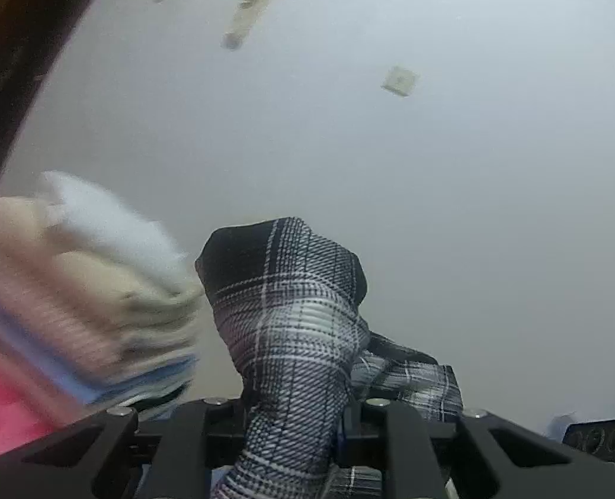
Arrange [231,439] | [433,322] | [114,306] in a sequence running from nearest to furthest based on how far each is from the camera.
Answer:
[231,439] < [114,306] < [433,322]

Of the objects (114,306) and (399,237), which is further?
(399,237)

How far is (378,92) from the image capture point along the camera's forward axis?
1331 millimetres

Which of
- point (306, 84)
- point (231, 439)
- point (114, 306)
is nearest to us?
point (231, 439)

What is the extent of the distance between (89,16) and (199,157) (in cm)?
102.7

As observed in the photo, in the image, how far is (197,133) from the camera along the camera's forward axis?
1437mm

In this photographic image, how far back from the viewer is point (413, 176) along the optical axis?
1278 millimetres

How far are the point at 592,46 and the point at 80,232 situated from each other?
5.418 feet

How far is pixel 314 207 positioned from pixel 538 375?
85.1 centimetres

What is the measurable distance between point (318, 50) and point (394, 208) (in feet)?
1.994

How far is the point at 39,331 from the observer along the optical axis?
41.0 cm

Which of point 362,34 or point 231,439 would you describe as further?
point 362,34

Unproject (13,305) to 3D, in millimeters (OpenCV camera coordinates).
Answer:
(-333, 59, 415)

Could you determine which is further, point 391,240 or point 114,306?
point 391,240

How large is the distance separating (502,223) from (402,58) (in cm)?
62.1

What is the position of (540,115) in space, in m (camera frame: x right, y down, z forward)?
(0.744, -0.438, 1.222)

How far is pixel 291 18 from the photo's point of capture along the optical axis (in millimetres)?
1420

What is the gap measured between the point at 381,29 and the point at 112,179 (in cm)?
109.1

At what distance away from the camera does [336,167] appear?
1329 millimetres

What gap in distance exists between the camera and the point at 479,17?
1.296 meters

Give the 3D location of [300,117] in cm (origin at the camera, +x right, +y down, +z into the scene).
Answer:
(-2.0, -42.5, 137.1)

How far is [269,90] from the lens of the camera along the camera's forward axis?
4.608 ft

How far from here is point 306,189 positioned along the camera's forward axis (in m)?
1.342
